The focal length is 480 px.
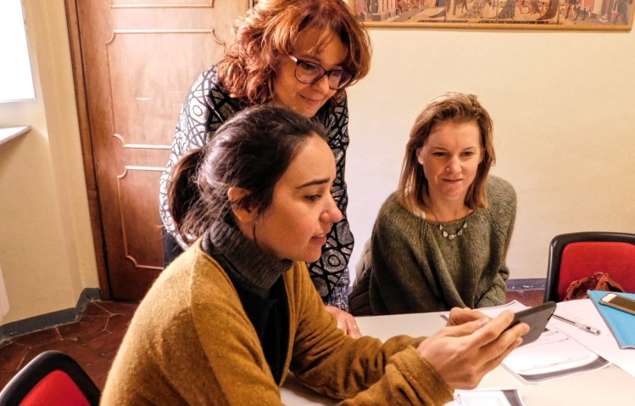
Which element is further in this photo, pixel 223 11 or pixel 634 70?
pixel 634 70

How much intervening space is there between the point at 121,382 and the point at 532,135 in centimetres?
263

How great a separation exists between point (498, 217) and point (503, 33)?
1.42m

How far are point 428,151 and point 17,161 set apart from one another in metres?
1.93

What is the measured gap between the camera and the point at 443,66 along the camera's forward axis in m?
2.63

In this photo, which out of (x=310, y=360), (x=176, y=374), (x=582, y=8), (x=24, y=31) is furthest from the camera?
(x=582, y=8)

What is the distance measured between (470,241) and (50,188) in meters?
1.98

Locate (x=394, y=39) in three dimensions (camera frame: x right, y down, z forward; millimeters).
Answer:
(410, -872, 2562)

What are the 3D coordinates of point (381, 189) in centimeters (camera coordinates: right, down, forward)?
(37, -8, 283)

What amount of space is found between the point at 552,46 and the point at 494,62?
1.06 ft

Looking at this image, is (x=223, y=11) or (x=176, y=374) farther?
(x=223, y=11)

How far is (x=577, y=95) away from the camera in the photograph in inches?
108

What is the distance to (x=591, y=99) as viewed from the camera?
109 inches

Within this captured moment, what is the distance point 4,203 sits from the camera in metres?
2.32

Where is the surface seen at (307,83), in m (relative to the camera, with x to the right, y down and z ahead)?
(-0.03, -0.31, 1.24)

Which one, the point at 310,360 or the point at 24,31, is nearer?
the point at 310,360

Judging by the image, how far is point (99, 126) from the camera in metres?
2.50

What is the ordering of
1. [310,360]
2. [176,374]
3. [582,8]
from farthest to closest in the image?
[582,8]
[310,360]
[176,374]

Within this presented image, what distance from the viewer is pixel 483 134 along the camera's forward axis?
5.20 feet

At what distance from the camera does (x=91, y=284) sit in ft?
9.15

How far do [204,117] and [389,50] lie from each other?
1.53 m

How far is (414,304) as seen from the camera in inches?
61.0

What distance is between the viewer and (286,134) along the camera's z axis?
0.84 meters
